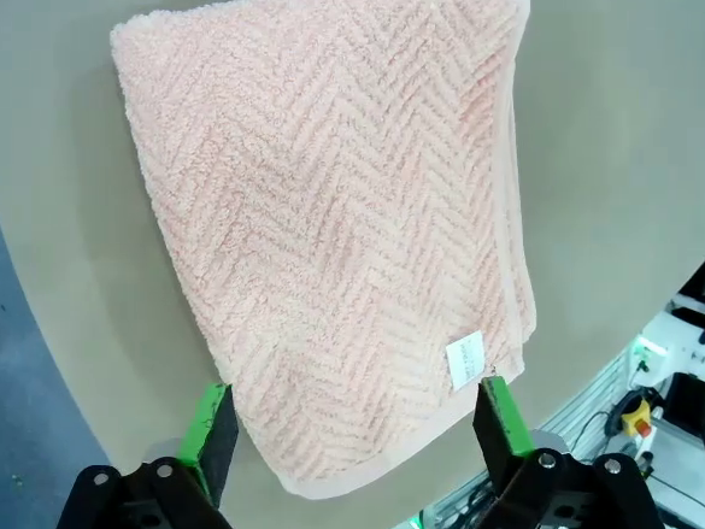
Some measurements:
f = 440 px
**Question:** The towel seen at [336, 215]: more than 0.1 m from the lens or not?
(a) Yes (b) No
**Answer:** a

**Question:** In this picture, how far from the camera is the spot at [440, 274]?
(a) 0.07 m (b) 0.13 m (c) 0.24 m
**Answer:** c

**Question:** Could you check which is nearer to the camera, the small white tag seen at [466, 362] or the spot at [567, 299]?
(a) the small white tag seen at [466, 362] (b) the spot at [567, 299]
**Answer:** a

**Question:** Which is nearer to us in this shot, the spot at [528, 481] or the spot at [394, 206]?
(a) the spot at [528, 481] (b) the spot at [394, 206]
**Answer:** a

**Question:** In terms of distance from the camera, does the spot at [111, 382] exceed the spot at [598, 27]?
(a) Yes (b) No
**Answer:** b

